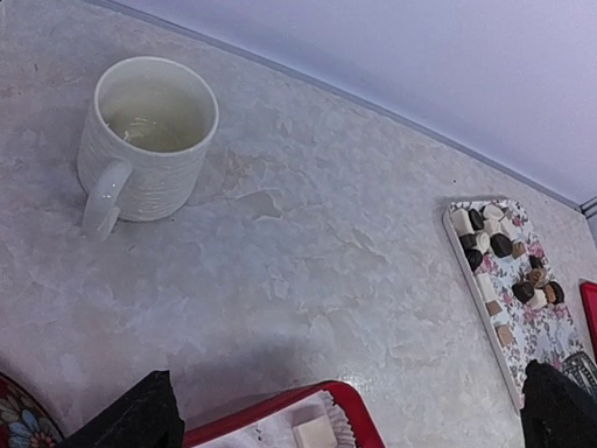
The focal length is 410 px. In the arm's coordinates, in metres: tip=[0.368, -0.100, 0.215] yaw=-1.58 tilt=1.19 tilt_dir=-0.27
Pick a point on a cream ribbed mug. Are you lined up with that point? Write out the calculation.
Cream ribbed mug: pixel (153, 114)
Spot straight below the gripper: (190, 426)
Offset right in the picture ≈ -0.076 m
Offset up in the picture ≈ 0.219 m
Picture right, in the arm's axes = (cos(yaw), sin(yaw)) = (cos(-1.58), sin(-1.58)) = (-0.009, -1.000)
Picture up, in the arm's axes = (-sin(yaw), cos(yaw)) = (1.000, -0.009)
Move = offset right × picture right + offset up × picture up = -0.076 × (-0.009, -1.000) + 0.219 × (1.000, -0.009) = (0.220, 0.074) m
New position = tip + move = (0.368, -0.100) + (0.220, 0.074) = (0.588, -0.026) m
Length of the move = √(0.220² + 0.074²) = 0.232 m
Lined up (within 0.02 m)? 0.232 ≥ 0.02, so no
